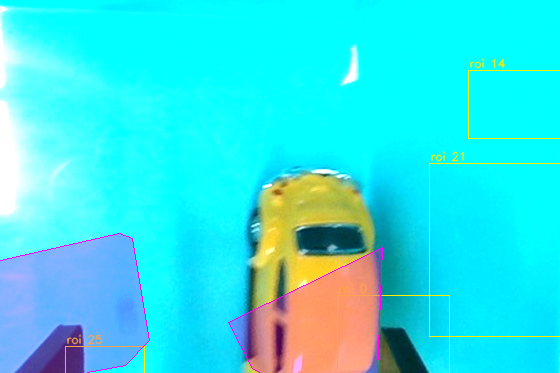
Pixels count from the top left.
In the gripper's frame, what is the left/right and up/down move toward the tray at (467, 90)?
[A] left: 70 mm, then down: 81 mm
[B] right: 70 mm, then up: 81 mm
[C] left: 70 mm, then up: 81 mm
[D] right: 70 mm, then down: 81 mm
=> [B]
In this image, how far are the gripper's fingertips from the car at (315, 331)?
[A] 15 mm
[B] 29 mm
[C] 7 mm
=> [B]
